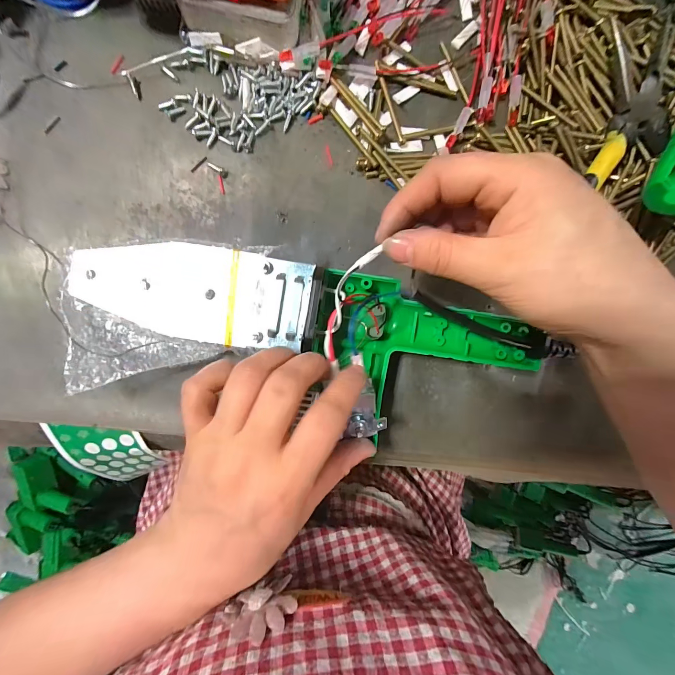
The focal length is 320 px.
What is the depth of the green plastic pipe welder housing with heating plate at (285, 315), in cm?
20.0
